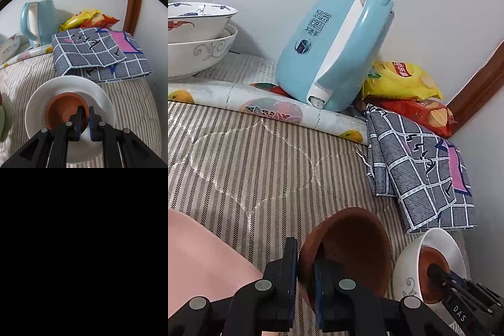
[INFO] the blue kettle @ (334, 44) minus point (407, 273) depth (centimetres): 5.5
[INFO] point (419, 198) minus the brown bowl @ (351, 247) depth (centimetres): 11.9
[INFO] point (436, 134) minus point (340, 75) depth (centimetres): 12.1
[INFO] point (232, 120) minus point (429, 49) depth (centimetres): -17.8
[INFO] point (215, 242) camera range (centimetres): 12.2
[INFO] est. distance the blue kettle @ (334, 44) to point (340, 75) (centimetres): 5.1
